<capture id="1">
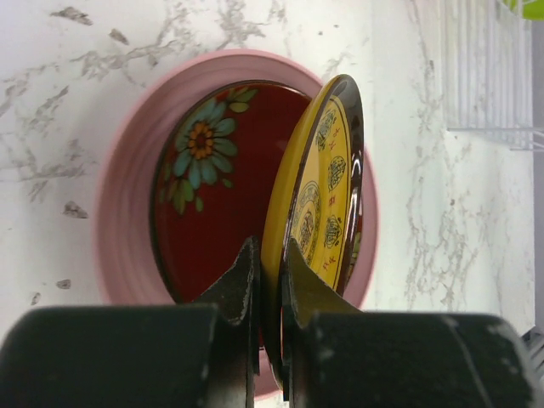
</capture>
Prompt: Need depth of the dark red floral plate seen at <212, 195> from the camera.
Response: 7.2 inches

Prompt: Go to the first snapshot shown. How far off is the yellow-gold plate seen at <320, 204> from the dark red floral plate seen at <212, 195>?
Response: 2.4 inches

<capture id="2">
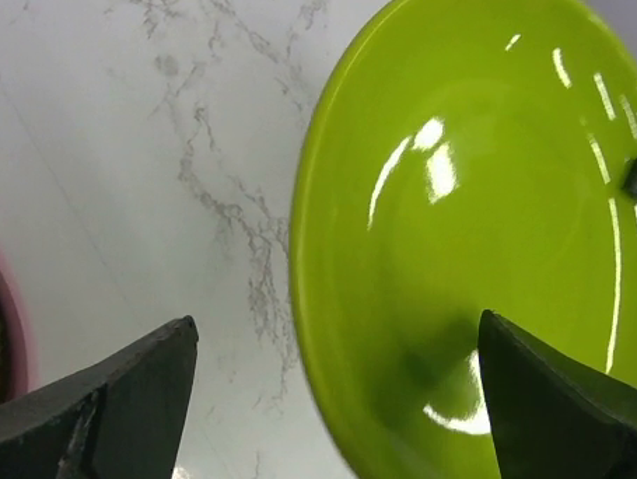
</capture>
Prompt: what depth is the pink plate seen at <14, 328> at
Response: 7.9 inches

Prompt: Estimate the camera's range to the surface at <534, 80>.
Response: 6.4 inches

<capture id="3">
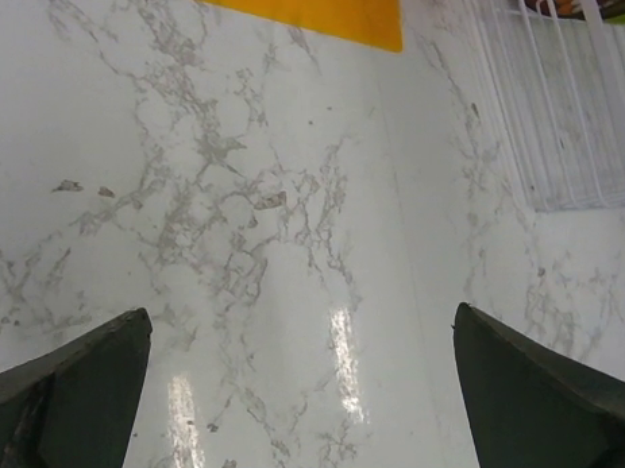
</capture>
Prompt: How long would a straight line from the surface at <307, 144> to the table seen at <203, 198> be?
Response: 3.6 inches

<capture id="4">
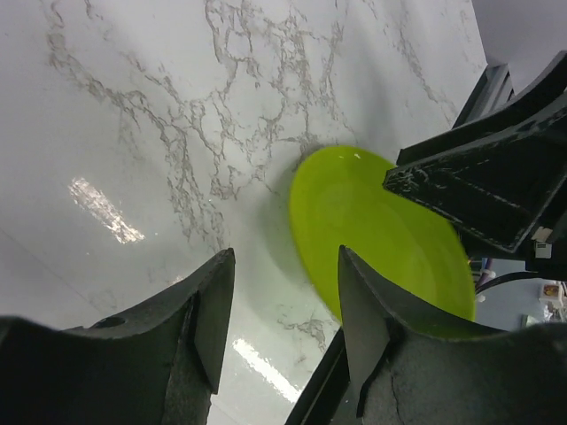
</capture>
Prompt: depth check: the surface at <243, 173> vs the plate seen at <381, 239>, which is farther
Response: the plate seen at <381, 239>

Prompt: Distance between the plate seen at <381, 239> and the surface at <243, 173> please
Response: 4.7 inches

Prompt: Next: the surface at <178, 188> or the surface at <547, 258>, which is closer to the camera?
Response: the surface at <178, 188>

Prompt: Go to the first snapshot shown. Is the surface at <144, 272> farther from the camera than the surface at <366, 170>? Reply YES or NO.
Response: NO

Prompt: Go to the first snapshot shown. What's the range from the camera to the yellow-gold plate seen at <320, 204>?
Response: 7.6 inches

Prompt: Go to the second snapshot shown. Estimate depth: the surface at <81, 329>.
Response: 9.3 inches

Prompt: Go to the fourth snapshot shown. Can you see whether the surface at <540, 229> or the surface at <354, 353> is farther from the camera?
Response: the surface at <540, 229>

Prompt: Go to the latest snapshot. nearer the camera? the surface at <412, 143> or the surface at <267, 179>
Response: the surface at <267, 179>

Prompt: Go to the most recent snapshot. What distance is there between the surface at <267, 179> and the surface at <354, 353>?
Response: 4.8 inches

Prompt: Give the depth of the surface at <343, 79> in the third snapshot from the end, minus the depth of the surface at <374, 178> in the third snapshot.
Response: -11.6 inches

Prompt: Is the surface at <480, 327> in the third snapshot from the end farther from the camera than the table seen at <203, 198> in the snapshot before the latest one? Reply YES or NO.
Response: NO

